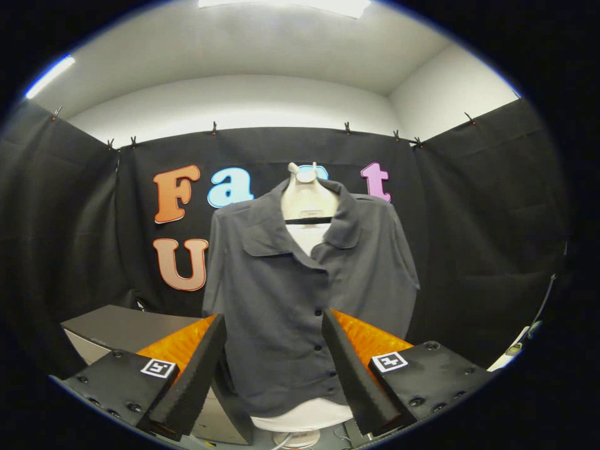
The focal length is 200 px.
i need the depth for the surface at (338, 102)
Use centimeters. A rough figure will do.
roughly 178 centimeters
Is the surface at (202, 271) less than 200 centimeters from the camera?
yep
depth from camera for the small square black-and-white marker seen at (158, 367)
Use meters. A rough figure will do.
roughly 0.05 meters
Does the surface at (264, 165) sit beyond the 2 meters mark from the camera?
nope
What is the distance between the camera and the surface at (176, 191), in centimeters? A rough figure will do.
roughly 98 centimeters
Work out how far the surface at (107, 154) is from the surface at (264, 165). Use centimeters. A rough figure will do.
roughly 108 centimeters
